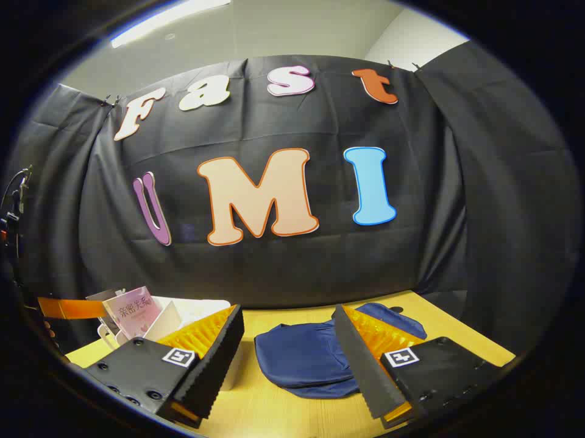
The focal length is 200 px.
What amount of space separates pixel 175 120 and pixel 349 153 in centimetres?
68.4

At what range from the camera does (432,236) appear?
0.616m

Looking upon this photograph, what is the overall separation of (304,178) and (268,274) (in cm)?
38.0

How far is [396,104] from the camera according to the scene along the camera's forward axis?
0.601 meters

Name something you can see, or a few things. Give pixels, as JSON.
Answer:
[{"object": "table", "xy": [280, 414]}]

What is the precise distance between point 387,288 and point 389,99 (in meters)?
0.875

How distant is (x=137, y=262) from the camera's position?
617 millimetres

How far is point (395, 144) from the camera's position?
0.605 meters

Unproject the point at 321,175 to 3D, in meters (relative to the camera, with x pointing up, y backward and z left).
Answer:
(0.158, -0.604, -0.092)

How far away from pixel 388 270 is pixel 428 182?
413 millimetres

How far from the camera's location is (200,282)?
2.102 feet

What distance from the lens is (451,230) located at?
0.614 metres

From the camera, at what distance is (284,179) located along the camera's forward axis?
23.42 inches

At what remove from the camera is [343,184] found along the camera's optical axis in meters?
0.608

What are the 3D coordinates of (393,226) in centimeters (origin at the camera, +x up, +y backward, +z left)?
(-2.8, -61.6, -35.0)
